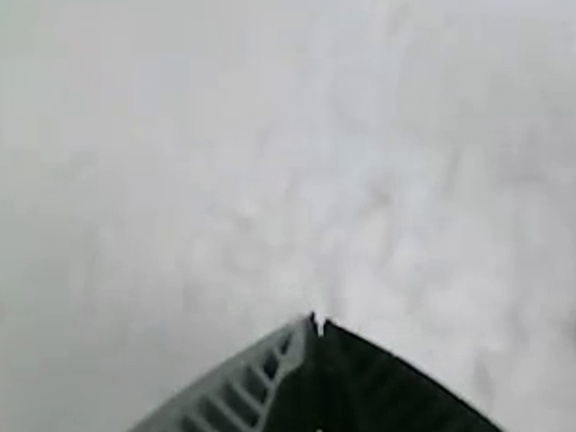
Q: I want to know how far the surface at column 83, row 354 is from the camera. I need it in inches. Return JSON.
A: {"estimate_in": 7.7}
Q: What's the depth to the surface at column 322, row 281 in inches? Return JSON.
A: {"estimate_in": 7.5}
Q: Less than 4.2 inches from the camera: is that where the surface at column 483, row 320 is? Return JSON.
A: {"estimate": false}
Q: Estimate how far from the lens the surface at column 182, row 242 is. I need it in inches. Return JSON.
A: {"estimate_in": 8.0}
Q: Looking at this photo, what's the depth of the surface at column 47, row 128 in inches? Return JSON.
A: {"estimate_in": 8.9}
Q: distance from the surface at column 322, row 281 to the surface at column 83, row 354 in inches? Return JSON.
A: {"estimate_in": 2.2}
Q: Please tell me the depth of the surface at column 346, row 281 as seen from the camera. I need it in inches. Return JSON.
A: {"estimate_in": 7.5}
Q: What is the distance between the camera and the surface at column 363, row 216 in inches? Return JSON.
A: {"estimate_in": 7.7}
